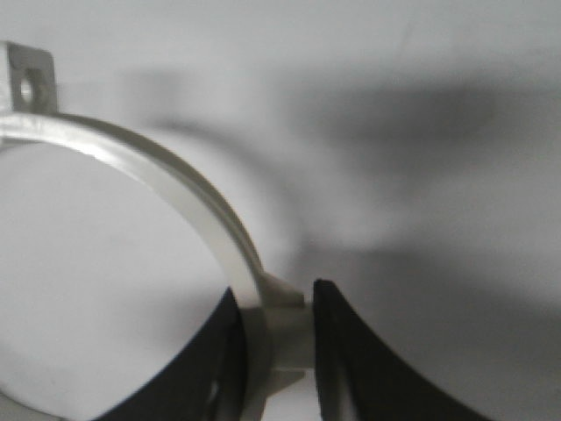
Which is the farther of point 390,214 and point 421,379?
point 390,214

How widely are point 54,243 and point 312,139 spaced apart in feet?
0.33

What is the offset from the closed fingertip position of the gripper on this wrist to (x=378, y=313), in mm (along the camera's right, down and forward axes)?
(32, 7, 34)

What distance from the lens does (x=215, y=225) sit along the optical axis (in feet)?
0.31

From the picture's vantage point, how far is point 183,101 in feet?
0.49

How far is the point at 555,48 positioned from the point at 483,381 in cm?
11.0

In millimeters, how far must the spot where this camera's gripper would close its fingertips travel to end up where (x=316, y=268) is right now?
37

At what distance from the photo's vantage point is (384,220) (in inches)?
5.75

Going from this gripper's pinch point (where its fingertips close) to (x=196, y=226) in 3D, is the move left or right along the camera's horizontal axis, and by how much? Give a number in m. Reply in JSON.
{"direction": "left", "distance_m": 0.021}

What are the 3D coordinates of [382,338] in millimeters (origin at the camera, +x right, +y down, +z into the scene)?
(37, 48, 151)

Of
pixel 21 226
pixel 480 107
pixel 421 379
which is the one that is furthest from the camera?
pixel 21 226

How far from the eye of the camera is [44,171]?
156 mm

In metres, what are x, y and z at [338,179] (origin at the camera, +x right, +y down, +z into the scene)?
(0.021, -0.007, 0.146)

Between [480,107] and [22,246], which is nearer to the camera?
[480,107]

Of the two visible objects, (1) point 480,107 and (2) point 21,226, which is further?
(2) point 21,226

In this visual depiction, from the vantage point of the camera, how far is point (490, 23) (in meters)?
0.14

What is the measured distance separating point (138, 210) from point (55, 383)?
0.252 ft

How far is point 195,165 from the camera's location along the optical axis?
0.494ft

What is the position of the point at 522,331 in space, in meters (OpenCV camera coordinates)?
(0.082, 0.044, 0.145)

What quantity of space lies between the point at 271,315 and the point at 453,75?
9.5 cm

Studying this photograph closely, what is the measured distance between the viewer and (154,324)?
16.0 cm

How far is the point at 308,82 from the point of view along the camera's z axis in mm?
143

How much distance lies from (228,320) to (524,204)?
0.10 meters

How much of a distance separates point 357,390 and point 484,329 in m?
0.10

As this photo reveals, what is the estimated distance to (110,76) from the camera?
0.492 feet

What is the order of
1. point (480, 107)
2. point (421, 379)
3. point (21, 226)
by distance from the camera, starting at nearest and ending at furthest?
1. point (421, 379)
2. point (480, 107)
3. point (21, 226)

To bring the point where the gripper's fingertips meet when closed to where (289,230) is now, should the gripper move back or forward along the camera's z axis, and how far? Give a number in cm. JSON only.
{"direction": "forward", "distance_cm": 3.3}
